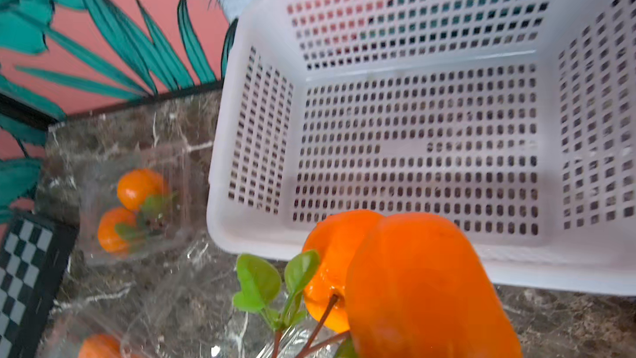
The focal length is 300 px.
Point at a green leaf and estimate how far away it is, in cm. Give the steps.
Position in the image: (194, 49)
Endpoints: (178, 3), (207, 82)
Apparent size = √((207 - 178)² + (82 - 3)²) = 84 px
Physical size ≈ 12.6 cm
Depth = focal length · physical size / apparent size = 300 · 12.6 / 84 = 45.0 cm
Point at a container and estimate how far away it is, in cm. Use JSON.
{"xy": [472, 83], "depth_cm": 32.7}
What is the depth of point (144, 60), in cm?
46.0
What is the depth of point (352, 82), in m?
0.377
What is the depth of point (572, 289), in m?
0.190
